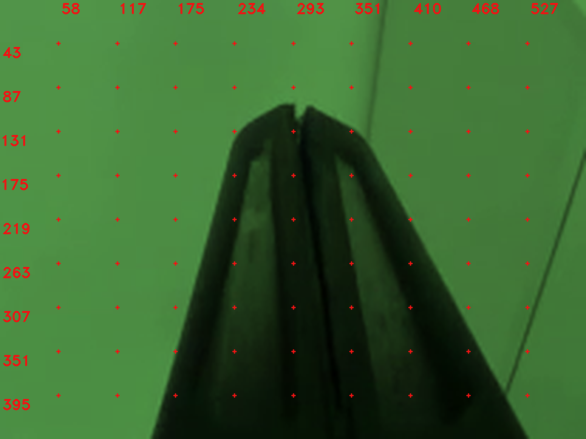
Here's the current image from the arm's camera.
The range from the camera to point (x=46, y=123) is 0.689 metres.
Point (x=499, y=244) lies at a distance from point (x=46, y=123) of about 0.369 metres.
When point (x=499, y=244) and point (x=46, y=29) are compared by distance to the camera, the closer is point (x=499, y=244).
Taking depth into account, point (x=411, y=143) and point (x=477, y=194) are 0.118 metres apart.
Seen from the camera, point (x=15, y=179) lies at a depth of 0.721 metres.
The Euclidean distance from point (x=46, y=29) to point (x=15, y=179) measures 0.142 metres.
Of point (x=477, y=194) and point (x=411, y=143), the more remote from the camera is point (x=411, y=143).
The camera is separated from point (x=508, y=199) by 0.465 metres.
